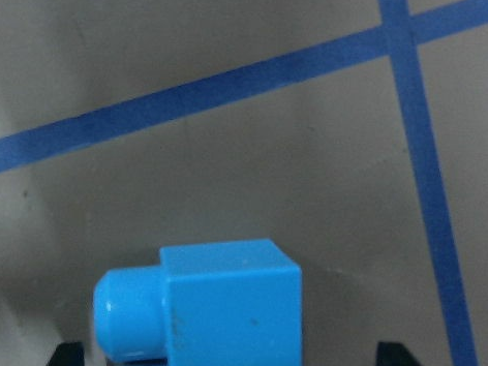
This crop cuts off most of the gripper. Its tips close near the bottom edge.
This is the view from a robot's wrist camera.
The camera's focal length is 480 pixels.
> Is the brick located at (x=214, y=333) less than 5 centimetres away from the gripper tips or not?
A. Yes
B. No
A. Yes
